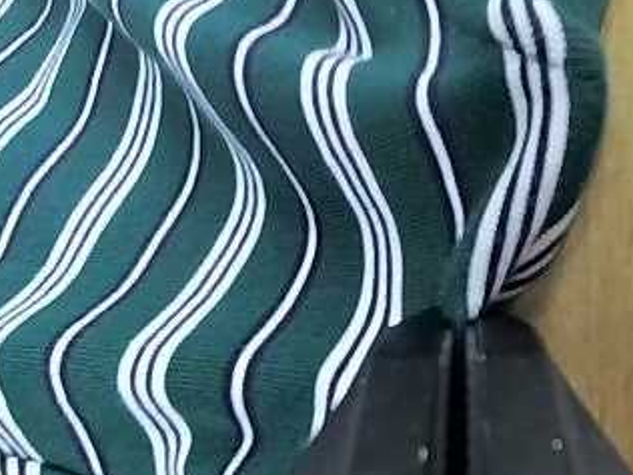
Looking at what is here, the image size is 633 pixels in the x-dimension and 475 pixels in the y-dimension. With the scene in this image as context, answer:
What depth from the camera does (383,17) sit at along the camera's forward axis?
0.099 meters

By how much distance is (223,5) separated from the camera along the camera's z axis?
124 millimetres

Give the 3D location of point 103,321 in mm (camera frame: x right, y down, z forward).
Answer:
(-42, 17, 137)

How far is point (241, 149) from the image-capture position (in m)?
0.115

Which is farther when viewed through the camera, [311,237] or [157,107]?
[157,107]

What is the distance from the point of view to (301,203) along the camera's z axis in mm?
105

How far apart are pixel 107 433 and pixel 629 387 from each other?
100 millimetres

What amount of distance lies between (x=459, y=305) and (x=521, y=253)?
0.038ft

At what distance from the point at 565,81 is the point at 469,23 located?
0.68 inches

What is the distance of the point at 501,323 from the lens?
83mm

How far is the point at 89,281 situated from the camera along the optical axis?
14.5 centimetres

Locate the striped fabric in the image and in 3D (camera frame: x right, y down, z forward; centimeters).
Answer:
(199, 195), at (-2.2, -0.8, 12.8)

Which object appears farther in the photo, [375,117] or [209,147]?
[209,147]

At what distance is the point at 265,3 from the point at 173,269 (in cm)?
5.4

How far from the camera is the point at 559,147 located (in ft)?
0.261

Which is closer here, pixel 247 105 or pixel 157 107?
pixel 247 105

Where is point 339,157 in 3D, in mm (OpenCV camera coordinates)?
(4, -13, 97)

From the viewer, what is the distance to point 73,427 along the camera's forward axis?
135 millimetres
